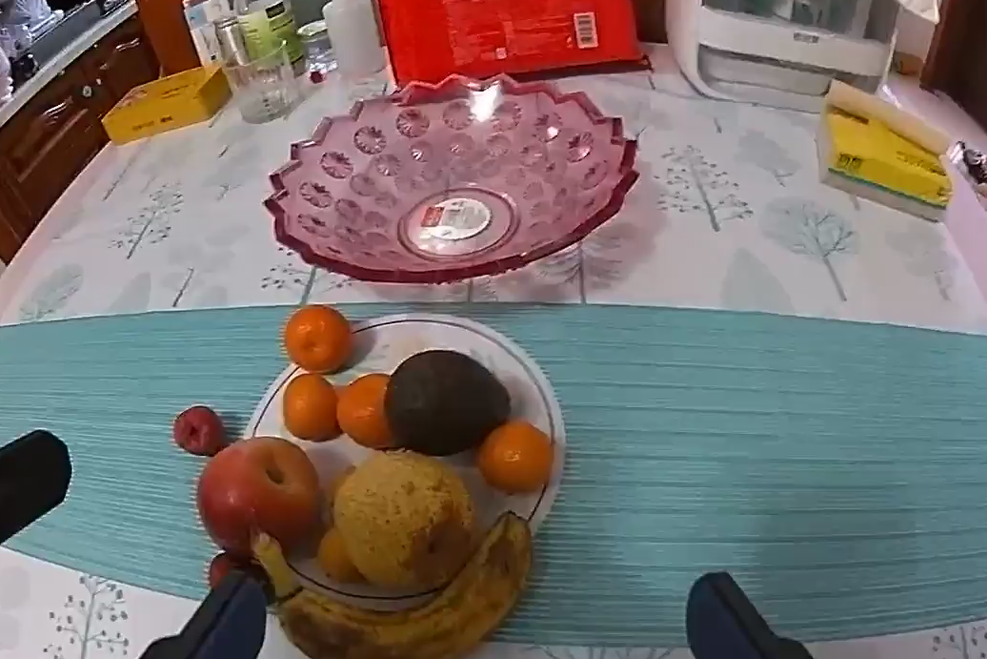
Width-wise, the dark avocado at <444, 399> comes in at 6.7 centimetres.
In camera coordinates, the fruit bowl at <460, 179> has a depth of 48.1 centimetres.
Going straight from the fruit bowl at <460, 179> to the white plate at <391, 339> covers 18.2 centimetres.
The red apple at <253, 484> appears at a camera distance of 27.9 centimetres.
